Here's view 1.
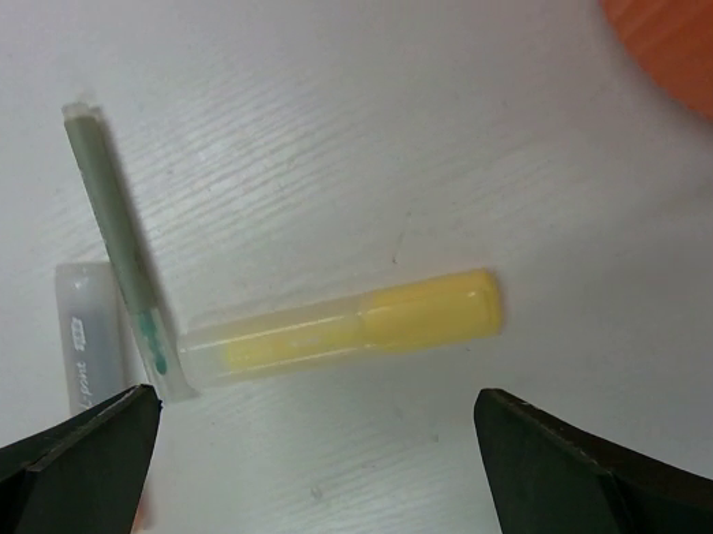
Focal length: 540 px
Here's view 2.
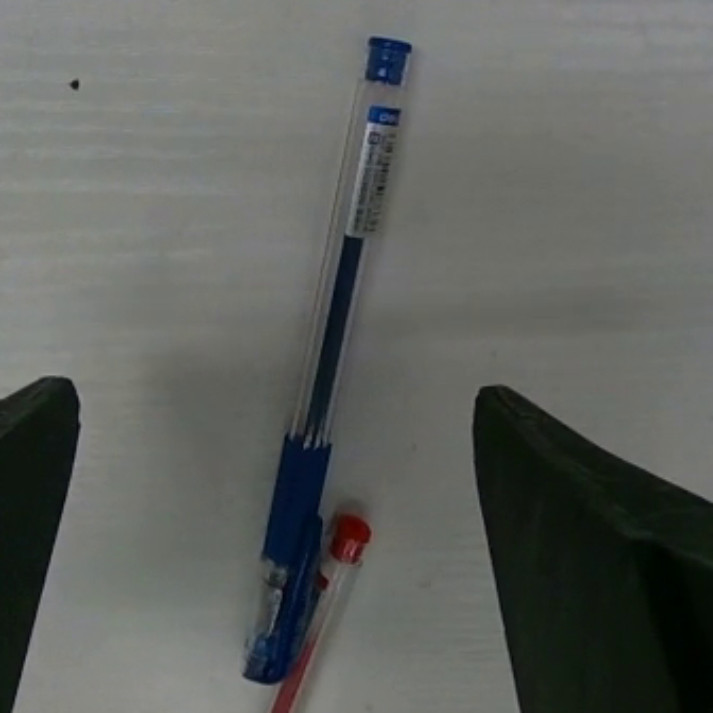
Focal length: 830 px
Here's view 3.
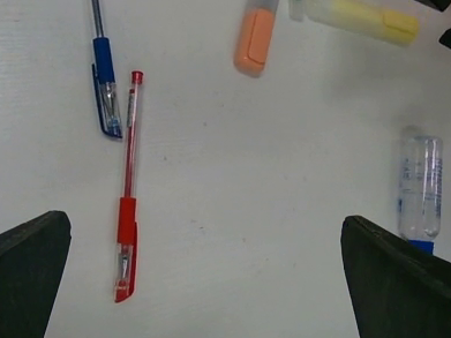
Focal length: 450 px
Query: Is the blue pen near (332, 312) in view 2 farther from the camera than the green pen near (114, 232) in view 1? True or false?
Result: False
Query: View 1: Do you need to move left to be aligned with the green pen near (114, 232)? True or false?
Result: True
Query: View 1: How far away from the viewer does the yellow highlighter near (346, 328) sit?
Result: Roughly 19.4 cm
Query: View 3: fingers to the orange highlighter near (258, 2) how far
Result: Roughly 24.3 cm
